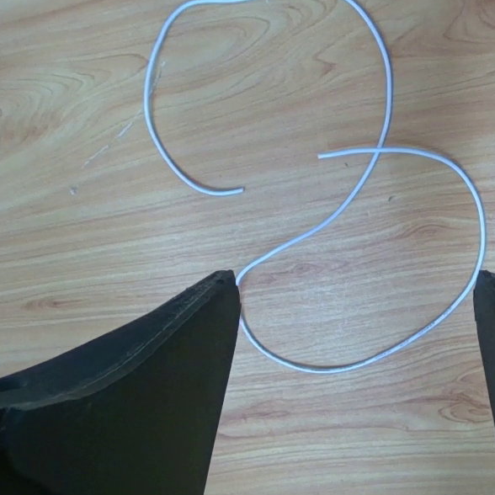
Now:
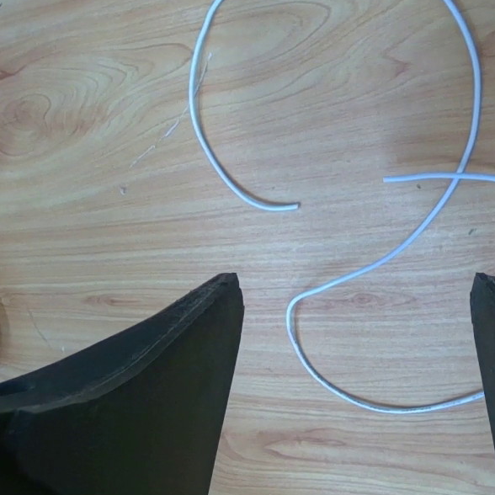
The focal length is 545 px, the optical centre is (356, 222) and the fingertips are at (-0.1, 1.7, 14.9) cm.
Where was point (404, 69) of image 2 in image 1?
[331, 68]
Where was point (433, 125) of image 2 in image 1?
[356, 112]
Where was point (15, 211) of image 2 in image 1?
out of view
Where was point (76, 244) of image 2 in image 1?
[18, 249]
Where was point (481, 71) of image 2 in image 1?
[392, 68]
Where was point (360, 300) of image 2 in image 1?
[299, 270]
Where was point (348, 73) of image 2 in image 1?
[285, 74]
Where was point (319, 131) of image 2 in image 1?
[261, 123]
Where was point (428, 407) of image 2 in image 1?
[363, 362]
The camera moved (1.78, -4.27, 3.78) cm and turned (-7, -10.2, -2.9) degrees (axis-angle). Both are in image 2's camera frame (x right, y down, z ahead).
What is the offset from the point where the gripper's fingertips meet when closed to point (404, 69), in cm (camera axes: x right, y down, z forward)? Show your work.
Match in image 1: (331, 68)
Lens distortion: small
Without the rotation = (331, 68) rotated by (7, 10.2, 2.9) degrees = (440, -7)
Shift in y = -7 - 69 = -76 px
Pixels from centre = -7 - 222 = -229 px
Depth = (focal length * move down - pixels from centre * move ahead) / shift = (545 * (-4.27) - (-229) * 3.78) / (-76) = (-2327.15 - (-865.62)) / (-76) = -1461.53 / (-76) = 19.2 cm
Right of the camera = (x - centre x) * depth / focal length = (404 - 356) * 19.2 / 545 = 1.7 cm
Down from the camera = (y - centre y) * depth / focal length = (69 - 222) * 19.2 / 545 = -5.4 cm
Offset = (right, down, depth) - fingertips = (1.7, -5.4, 19.2) - (-0.1, 1.7, 14.9) = (1.8, -7.1, 4.3) cm
Would the fingertips close on that exact spot? no
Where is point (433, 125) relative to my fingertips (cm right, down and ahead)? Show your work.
Match in image 1: (356, 112)
Lens distortion: small
Without the rotation = (356, 112) rotated by (7, 10.2, 2.9) degrees = (463, 41)
Shift in y = 41 - 125 = -84 px
Pixels from centre = 41 - 222 = -181 px
Depth = (focal length * move down - pixels from centre * move ahead) / shift = (545 * (-4.27) - (-181) * 3.78) / (-84) = (-2327.15 - (-684.18)) / (-84) = -1642.97 / (-84) = 19.6 cm
Right of the camera = (x - centre x) * depth / focal length = (433 - 356) * 19.6 / 545 = 2.8 cm
Down from the camera = (y - centre y) * depth / focal length = (125 - 222) * 19.6 / 545 = -3.5 cm
Offset = (right, down, depth) - fingertips = (2.8, -3.5, 19.6) - (-0.1, 1.7, 14.9) = (2.9, -5.2, 4.7) cm
Would the fingertips close on that exact spot? no
